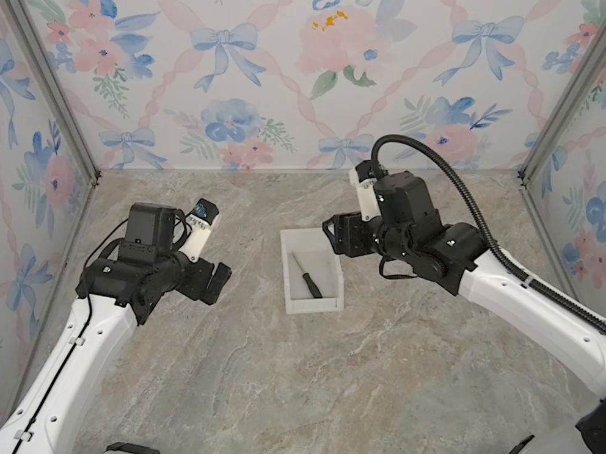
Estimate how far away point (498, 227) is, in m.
1.112
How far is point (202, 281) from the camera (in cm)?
69.7
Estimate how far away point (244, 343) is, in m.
0.928
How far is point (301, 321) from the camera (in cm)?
95.9
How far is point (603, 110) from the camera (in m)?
0.977
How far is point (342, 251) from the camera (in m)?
0.731
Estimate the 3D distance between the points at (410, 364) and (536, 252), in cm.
42.9
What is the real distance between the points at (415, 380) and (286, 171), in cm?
61.7
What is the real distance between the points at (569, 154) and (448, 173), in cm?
75.5
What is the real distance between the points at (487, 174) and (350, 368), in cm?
67.2
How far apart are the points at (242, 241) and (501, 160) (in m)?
0.738
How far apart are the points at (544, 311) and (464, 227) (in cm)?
13.8
